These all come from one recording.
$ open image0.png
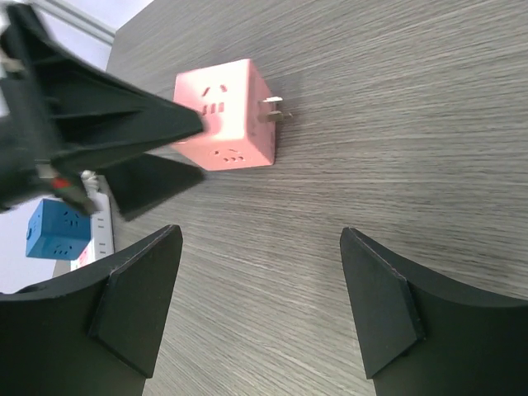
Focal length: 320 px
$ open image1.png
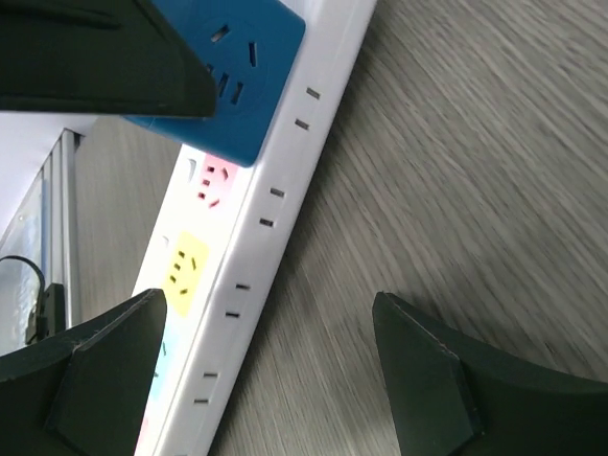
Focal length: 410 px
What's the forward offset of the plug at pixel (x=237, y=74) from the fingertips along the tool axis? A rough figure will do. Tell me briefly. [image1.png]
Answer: About 5 centimetres, forward only.
